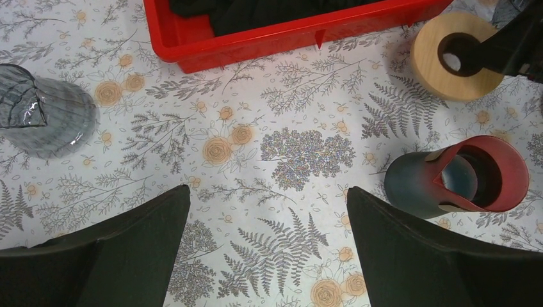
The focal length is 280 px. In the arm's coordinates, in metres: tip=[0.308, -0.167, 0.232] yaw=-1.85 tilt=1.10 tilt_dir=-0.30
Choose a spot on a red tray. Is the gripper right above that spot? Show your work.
Red tray: at (289, 36)
Spot straight below the gripper: (265, 207)
Gap right in the image ~ 0.027 m
Gap up in the image ~ 0.210 m
Image right, in the arm's axes = (cos(yaw), sin(yaw)) = (cos(-1.85), sin(-1.85)) = (-0.276, -0.961)
Image up, in the arm's axes = (-sin(yaw), cos(yaw)) = (0.961, -0.276)
Move = gap right * image right + gap up * image up = 0.027 * (-0.276, -0.961) + 0.210 * (0.961, -0.276) = (0.194, -0.084) m
Goal = tip + move = (0.308, -0.167) + (0.194, -0.084) = (0.502, -0.251) m
Distance to move = sqrt(0.194**2 + (-0.084)**2) = 0.211 m
Lined up (within 0.02 m)? 0.211 >= 0.02, so no
